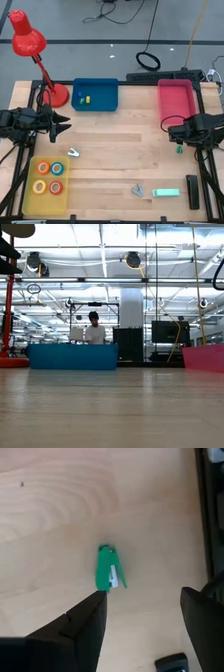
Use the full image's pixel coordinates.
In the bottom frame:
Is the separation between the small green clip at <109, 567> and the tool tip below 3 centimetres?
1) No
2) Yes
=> 1
